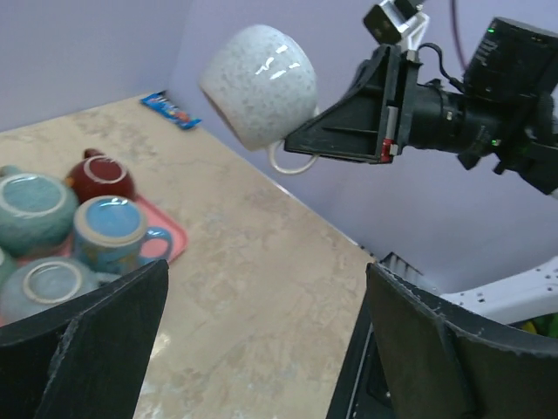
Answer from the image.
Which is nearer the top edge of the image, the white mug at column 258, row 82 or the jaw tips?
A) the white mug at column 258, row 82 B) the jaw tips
A
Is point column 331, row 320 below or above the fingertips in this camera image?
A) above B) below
B
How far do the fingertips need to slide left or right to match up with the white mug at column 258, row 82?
11 mm to the left
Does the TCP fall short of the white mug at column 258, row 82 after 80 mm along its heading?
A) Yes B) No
A
